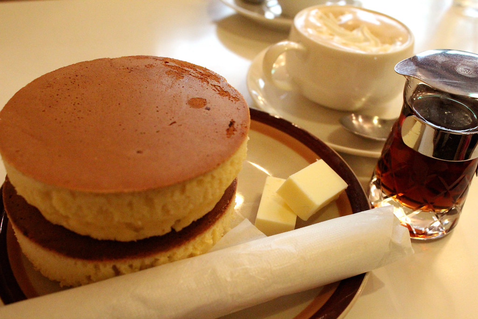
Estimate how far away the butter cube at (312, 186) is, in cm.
29.2
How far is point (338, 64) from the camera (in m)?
0.37
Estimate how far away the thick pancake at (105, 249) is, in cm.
25.2
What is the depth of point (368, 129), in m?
0.36
